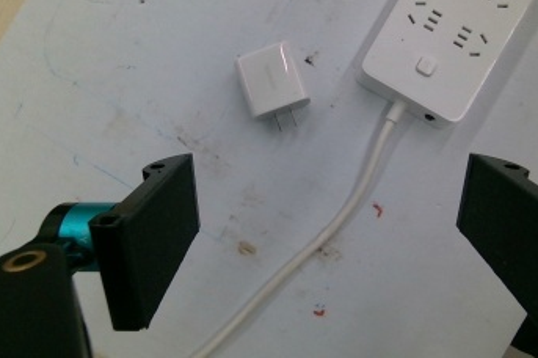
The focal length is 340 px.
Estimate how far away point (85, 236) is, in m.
0.076
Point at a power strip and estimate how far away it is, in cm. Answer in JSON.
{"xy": [454, 19], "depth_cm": 25.2}
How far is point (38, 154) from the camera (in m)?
0.291
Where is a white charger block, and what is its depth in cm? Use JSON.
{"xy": [273, 88], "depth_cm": 25.8}
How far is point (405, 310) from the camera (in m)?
0.274
